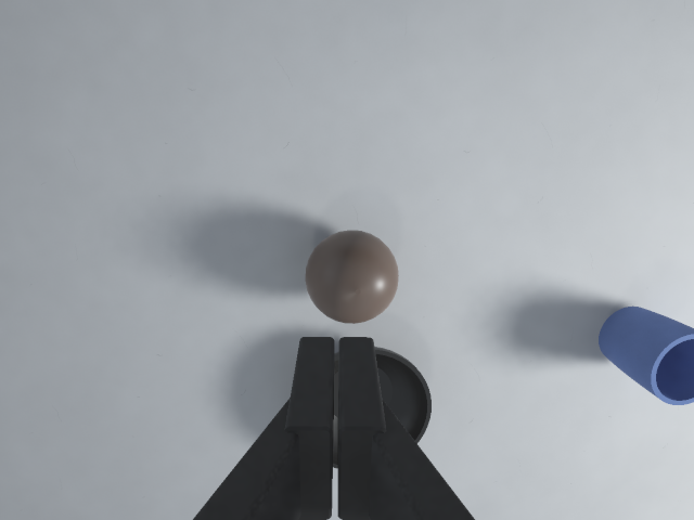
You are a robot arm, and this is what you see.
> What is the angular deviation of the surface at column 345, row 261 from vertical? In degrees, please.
about 53 deg
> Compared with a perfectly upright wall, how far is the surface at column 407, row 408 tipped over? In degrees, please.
about 50 deg
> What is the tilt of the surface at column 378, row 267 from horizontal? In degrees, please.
about 39 deg
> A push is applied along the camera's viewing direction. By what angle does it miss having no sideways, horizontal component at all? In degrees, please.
about 16 deg
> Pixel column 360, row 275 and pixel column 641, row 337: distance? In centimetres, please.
about 20.0 centimeters
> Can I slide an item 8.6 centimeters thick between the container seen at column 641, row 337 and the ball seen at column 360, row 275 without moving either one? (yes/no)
yes
